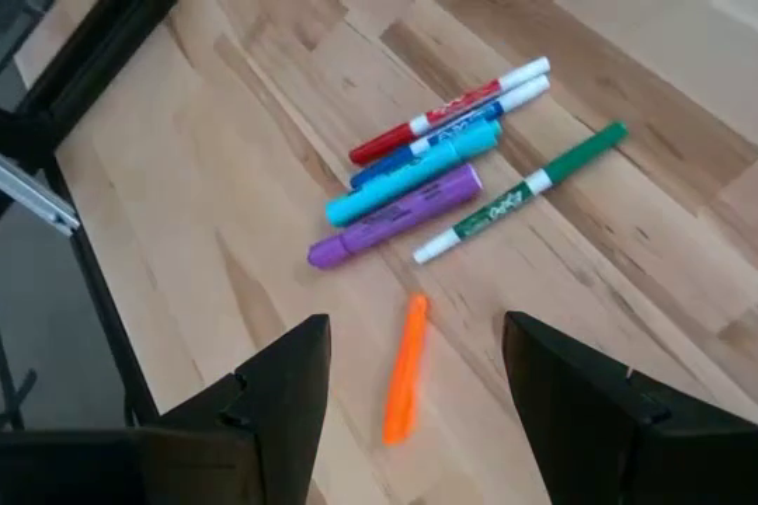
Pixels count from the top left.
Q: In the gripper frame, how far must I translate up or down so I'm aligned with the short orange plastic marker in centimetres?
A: Down 10.2 centimeters.
